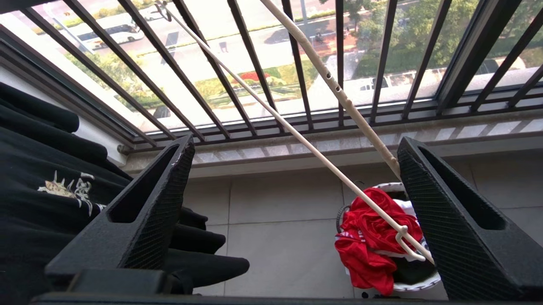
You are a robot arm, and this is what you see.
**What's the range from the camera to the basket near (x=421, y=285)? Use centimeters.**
approximately 88.3 centimeters

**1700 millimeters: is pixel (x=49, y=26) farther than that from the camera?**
no

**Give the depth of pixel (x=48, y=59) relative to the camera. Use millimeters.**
approximately 909 millimeters

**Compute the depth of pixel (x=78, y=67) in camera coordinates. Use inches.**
approximately 36.3 inches

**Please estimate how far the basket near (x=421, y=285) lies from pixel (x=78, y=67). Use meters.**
approximately 1.323 meters

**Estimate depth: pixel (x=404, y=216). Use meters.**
approximately 0.943 meters

